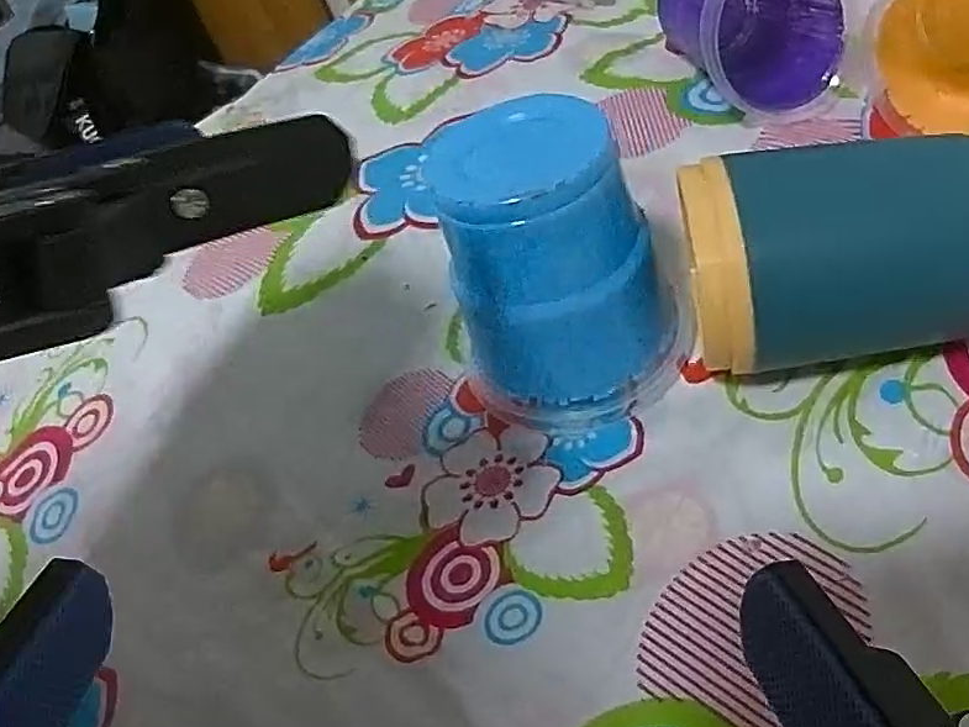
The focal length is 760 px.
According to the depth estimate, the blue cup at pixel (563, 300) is 20.1 cm from the camera.
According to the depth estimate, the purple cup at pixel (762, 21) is 30.6 cm from the camera.
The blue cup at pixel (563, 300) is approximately 5.7 cm in width.
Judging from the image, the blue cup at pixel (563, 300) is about 9.9 cm long.
